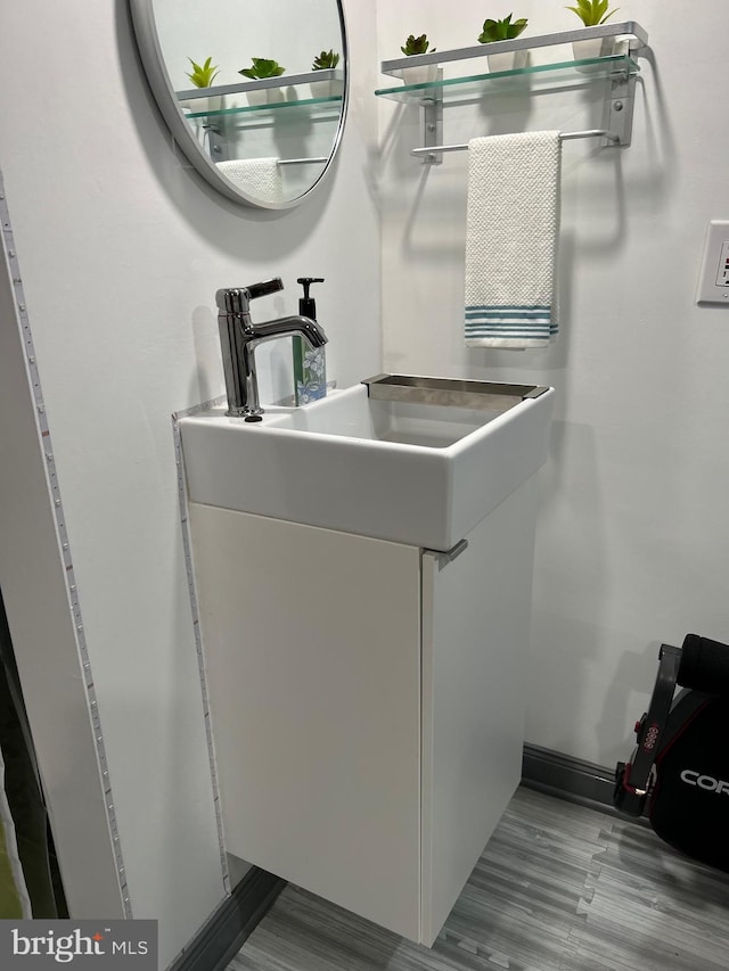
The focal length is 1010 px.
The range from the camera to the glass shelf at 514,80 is 1.70 meters.
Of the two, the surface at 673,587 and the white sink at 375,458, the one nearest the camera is the white sink at 375,458.
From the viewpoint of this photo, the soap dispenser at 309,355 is 1.63 meters away.
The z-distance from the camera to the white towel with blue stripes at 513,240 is 1.69 meters.
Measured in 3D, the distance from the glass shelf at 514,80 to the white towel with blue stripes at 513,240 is 0.27 meters.
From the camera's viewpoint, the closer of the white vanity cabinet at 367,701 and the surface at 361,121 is the white vanity cabinet at 367,701.
